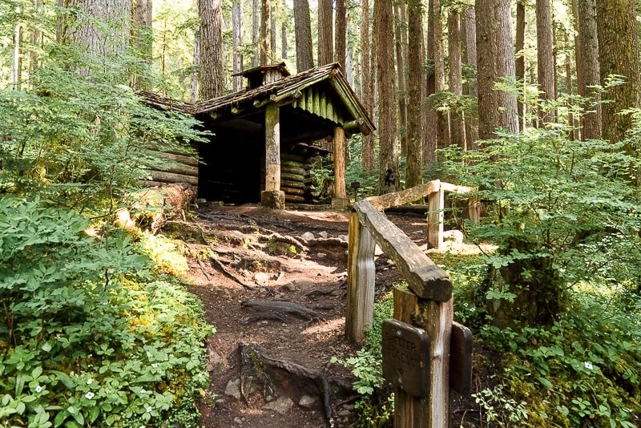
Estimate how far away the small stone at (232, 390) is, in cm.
317.4
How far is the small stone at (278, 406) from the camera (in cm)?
307.8
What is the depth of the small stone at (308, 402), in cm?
308.3
